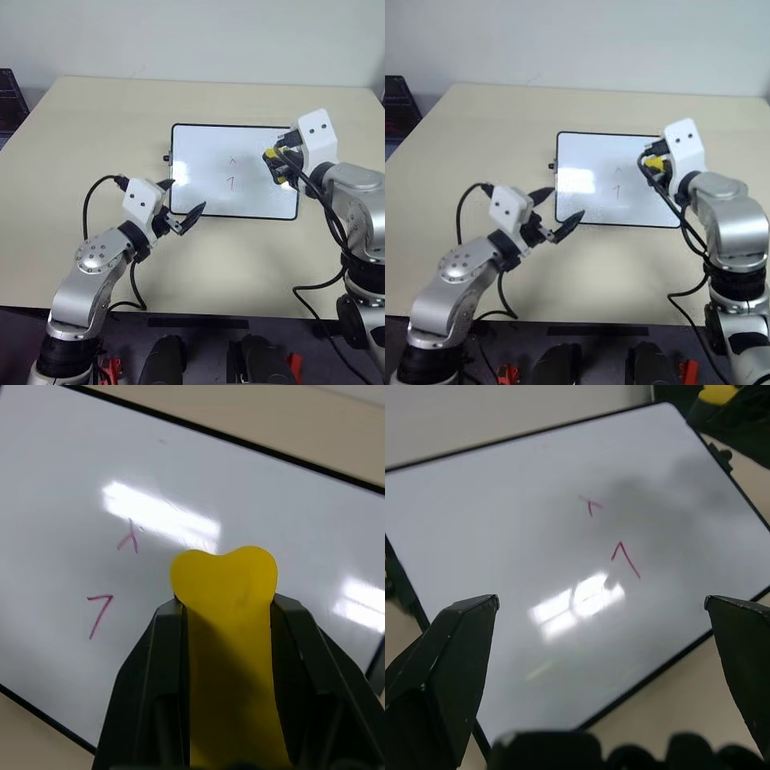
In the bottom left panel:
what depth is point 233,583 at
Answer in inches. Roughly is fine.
4 inches.

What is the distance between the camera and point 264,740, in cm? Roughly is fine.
9 centimeters.

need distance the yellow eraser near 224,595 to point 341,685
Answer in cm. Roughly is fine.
4 centimeters.

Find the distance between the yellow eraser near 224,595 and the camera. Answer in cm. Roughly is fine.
9 centimeters.

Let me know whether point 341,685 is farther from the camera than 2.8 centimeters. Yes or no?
Yes.

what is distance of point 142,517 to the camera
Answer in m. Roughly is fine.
0.19 meters.

